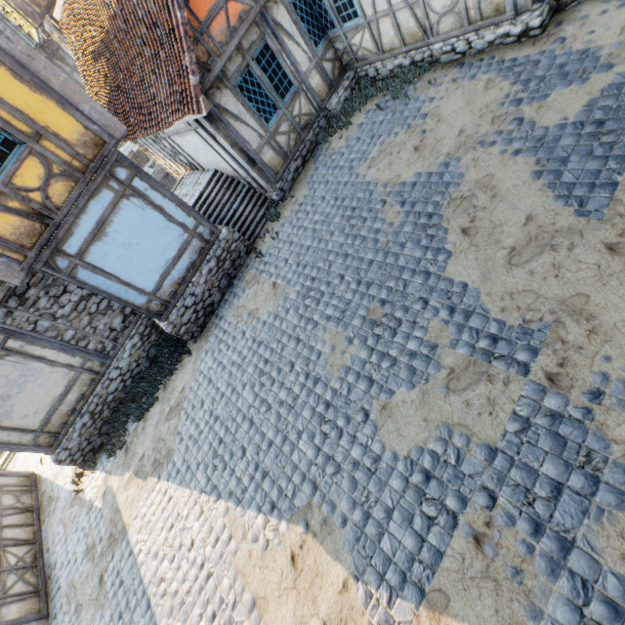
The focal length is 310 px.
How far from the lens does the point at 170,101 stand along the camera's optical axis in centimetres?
724

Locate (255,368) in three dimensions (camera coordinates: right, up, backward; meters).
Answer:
(-1.33, -1.30, -7.25)

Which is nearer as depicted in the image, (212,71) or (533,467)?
(533,467)

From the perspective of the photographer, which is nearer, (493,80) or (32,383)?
(493,80)

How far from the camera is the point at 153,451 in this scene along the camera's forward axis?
8125 millimetres

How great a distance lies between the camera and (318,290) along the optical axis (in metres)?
7.12

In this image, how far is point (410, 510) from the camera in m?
4.33

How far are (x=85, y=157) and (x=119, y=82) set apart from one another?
455 cm

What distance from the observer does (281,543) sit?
17.0 feet

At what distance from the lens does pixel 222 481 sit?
643 cm

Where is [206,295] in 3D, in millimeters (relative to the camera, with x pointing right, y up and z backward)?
(-3004, 484, -8859)

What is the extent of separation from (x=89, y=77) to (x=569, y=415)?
621 inches

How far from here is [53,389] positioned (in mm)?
8625

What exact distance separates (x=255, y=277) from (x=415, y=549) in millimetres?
6851

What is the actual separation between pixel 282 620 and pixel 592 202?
25.4ft

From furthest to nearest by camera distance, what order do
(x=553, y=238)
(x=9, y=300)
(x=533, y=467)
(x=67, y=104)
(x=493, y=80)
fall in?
(x=9, y=300)
(x=493, y=80)
(x=67, y=104)
(x=553, y=238)
(x=533, y=467)

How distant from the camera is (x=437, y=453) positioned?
4426 millimetres

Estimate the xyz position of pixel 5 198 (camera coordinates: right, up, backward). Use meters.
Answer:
(-5.84, 2.16, -5.94)

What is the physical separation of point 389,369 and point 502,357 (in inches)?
66.7

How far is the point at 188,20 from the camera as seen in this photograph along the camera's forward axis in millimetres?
6359

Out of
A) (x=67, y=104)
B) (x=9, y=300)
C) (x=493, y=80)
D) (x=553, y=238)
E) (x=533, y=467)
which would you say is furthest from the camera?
(x=9, y=300)

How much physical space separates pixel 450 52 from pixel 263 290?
7.48m

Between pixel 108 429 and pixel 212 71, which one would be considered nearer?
pixel 212 71
